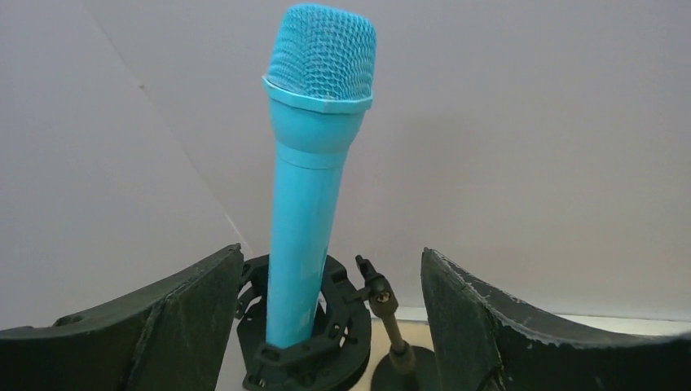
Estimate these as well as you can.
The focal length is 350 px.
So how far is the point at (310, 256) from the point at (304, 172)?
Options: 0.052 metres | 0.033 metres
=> 0.052 metres
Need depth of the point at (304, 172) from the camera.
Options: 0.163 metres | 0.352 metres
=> 0.163 metres
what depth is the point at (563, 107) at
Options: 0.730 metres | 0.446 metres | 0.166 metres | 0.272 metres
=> 0.272 metres
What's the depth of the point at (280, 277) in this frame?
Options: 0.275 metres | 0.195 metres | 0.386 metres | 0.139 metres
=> 0.195 metres
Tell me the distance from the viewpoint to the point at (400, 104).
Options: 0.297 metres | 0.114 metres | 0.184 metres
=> 0.297 metres
